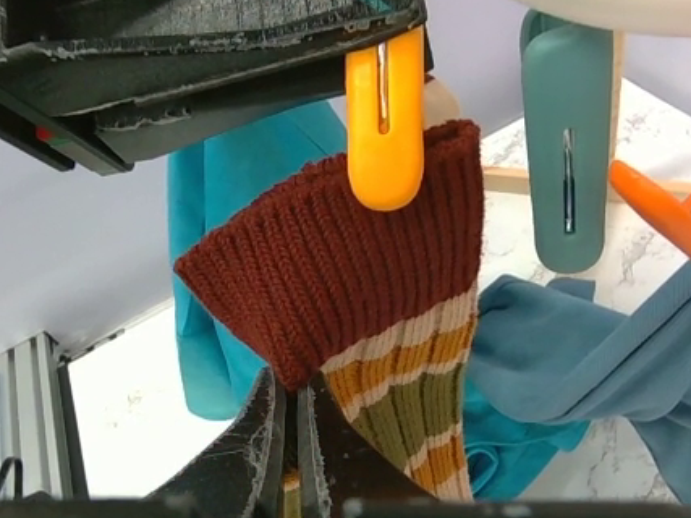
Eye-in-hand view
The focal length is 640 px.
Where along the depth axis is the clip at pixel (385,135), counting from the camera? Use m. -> about 0.122 meters
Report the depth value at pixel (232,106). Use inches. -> about 5.6 inches
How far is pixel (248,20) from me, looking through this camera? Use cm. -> about 12.3 centimeters
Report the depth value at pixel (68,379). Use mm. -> about 671 millimeters
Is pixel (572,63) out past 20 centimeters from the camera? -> no
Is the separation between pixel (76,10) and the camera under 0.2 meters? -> yes
